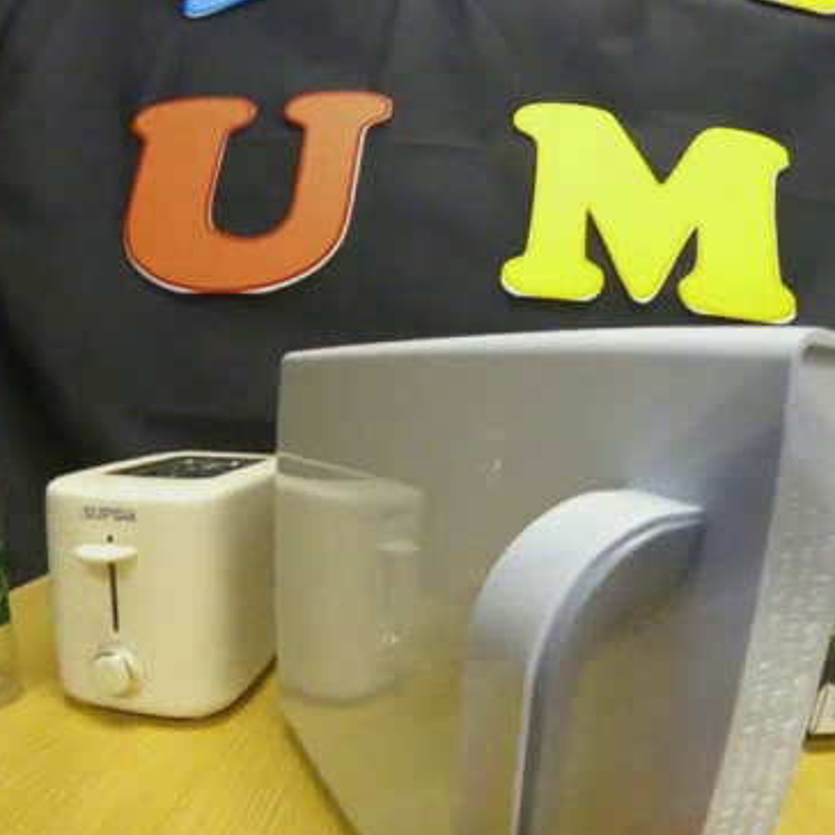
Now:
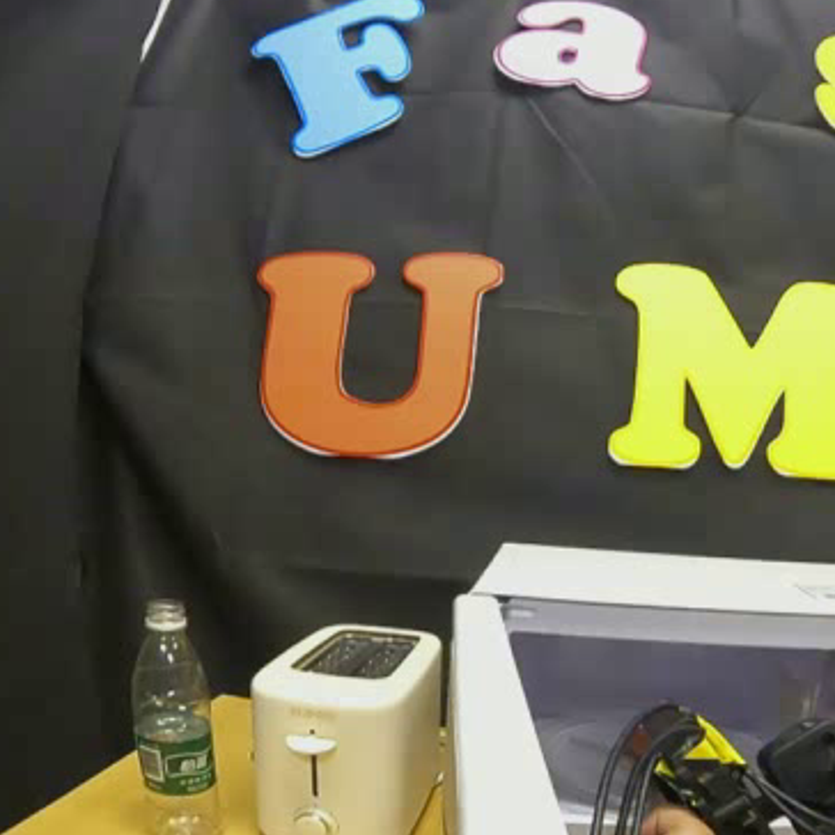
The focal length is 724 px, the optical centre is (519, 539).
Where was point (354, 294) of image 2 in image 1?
[231, 134]
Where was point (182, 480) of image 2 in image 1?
[36, 333]
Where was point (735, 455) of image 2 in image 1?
[642, 289]
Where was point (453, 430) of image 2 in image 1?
[327, 261]
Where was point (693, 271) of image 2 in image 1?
[599, 112]
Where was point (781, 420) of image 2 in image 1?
[693, 258]
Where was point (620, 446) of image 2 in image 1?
[514, 275]
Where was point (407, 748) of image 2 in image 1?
[231, 571]
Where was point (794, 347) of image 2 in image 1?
[708, 187]
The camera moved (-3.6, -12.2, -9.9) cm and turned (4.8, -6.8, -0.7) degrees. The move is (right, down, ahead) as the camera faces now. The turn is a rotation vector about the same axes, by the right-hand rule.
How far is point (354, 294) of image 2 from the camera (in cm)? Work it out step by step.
Match in image 1: (231, 134)
Lens distortion: too large to triangulate
Estimated depth ~ 82.5 cm
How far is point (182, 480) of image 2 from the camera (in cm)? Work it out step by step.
Match in image 1: (36, 333)
Lens distortion: too large to triangulate
Estimated depth ~ 80.7 cm
